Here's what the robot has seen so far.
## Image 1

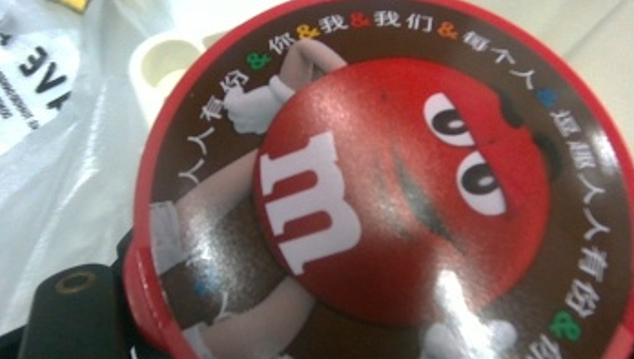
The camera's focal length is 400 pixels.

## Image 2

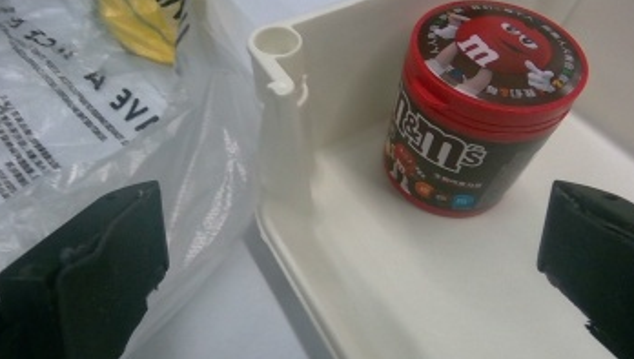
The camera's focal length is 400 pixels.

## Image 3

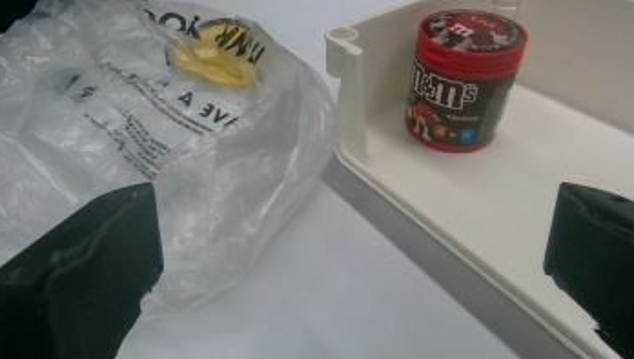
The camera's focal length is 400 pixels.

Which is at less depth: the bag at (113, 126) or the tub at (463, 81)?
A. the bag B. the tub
B. the tub
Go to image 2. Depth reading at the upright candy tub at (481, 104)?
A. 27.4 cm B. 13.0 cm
B. 13.0 cm
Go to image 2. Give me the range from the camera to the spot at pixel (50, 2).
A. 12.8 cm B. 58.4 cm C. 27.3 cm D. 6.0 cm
C. 27.3 cm
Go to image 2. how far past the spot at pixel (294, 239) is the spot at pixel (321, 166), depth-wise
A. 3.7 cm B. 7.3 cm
A. 3.7 cm
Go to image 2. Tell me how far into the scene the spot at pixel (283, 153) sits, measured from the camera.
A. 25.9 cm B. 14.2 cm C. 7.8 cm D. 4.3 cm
B. 14.2 cm
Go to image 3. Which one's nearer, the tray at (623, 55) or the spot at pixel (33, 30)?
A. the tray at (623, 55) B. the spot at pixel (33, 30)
A. the tray at (623, 55)
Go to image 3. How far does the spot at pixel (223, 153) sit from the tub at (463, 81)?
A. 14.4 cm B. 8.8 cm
A. 14.4 cm
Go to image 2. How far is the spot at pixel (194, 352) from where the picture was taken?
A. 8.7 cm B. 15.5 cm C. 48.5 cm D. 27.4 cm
B. 15.5 cm
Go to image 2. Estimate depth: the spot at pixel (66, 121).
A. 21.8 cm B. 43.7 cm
A. 21.8 cm
